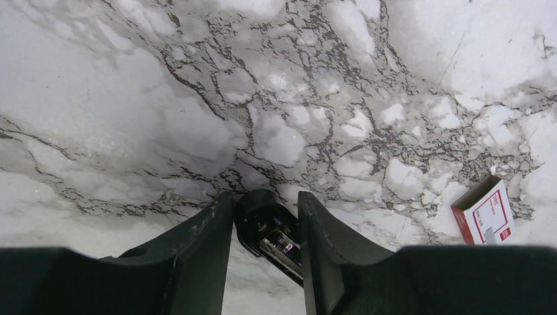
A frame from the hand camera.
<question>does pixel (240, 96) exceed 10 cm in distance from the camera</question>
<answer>Yes.</answer>
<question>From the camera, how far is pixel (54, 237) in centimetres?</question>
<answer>13.2 cm.</answer>
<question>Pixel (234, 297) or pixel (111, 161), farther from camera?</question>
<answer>Pixel (234, 297).</answer>
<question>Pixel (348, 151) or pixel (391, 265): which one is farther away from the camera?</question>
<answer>Pixel (348, 151).</answer>
